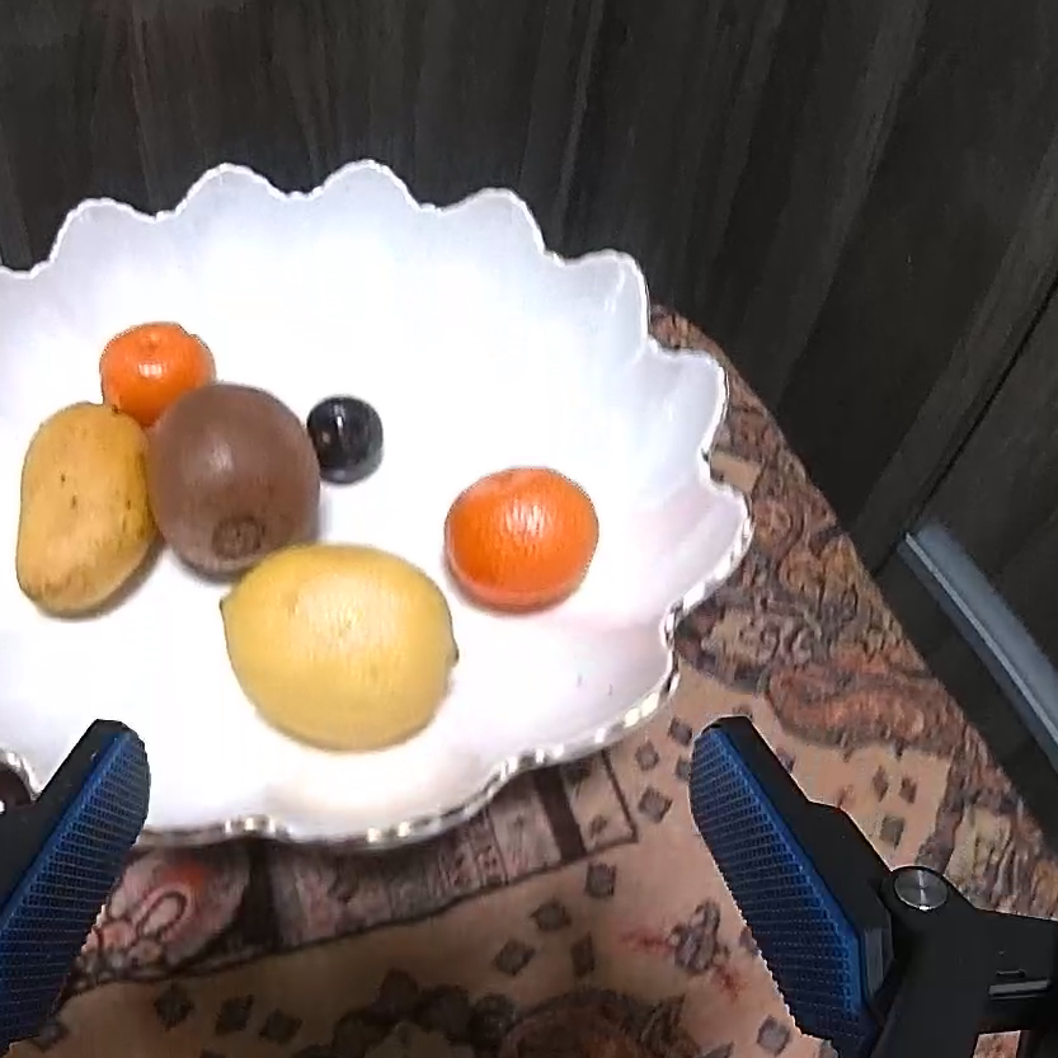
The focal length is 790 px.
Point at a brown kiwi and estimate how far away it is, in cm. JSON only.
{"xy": [233, 469], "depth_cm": 22.5}
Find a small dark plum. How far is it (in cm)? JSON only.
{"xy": [346, 435], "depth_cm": 27.3}
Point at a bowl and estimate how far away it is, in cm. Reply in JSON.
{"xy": [494, 354], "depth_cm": 30.8}
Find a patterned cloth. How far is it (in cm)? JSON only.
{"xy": [516, 1048], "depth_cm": 16.7}
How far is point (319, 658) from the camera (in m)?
0.185
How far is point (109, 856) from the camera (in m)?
0.095
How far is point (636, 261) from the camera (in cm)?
54.5
